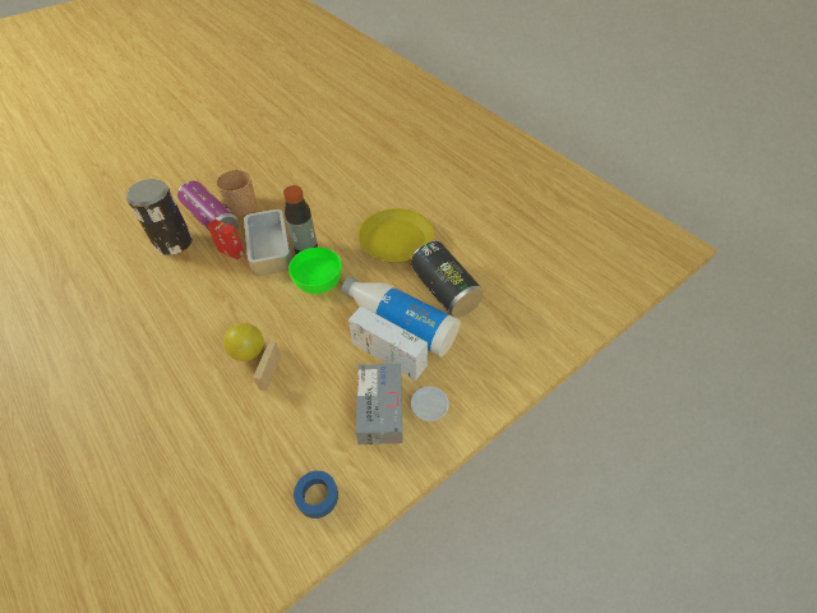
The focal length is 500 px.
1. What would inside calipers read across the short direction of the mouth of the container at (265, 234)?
5.7 centimeters.
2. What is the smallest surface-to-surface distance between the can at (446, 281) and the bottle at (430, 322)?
1.1 centimeters.
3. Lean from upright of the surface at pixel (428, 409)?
90 degrees.
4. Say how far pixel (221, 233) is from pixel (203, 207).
9.1 centimeters.
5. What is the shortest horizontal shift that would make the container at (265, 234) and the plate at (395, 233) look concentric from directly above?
22.7 centimeters.
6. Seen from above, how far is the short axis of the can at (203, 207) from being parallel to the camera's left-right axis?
43 degrees.
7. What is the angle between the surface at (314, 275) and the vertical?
90 degrees.
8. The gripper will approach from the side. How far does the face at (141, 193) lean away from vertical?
90 degrees.
